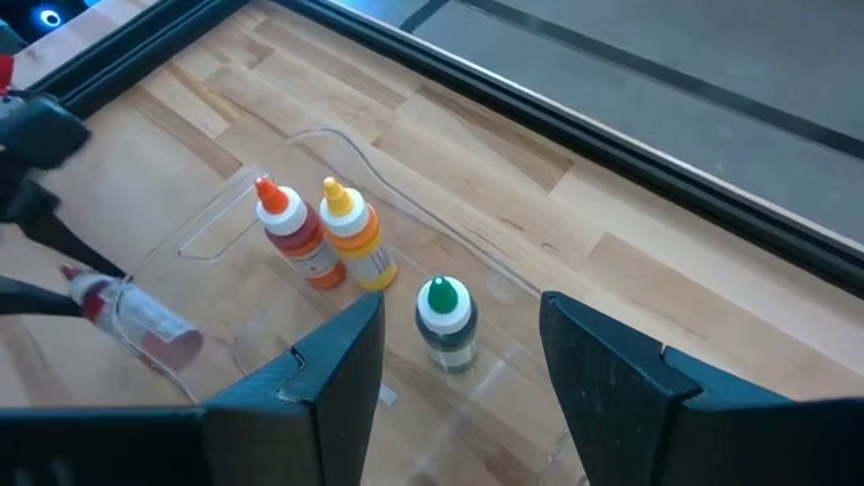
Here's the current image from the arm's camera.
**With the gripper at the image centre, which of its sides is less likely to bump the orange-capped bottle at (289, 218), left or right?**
right

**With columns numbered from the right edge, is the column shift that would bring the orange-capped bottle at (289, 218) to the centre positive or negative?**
negative

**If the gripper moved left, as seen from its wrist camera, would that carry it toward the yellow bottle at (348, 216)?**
yes

